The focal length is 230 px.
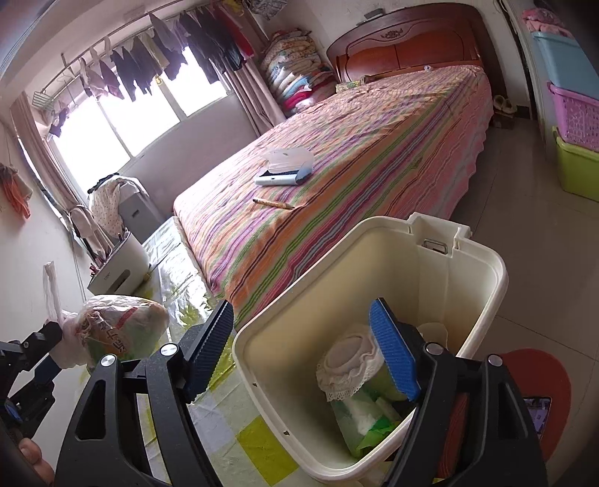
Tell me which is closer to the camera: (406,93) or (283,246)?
(283,246)

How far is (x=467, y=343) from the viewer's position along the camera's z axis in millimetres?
110

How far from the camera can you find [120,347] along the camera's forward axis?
104mm

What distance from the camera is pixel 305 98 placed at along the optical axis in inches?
84.04

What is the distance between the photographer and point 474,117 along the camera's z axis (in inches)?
27.01

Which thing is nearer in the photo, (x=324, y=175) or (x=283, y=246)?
(x=283, y=246)

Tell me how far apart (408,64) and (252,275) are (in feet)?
6.694

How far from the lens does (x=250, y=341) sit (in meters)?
0.209

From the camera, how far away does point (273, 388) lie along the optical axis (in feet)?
0.606

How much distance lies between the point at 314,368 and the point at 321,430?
0.079m

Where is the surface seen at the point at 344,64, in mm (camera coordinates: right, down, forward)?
(446, -1857, 1799)

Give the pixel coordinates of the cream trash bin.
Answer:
[467, 270]

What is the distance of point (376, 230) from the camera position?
0.809ft

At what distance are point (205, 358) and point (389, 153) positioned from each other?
49.1 cm

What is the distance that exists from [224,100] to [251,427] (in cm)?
308.9

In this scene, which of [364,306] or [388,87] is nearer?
[364,306]

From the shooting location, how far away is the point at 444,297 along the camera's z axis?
0.219 meters

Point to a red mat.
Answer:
[539, 390]

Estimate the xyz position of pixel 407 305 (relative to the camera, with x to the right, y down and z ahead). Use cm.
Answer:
(13.9, 7.8, 27.0)
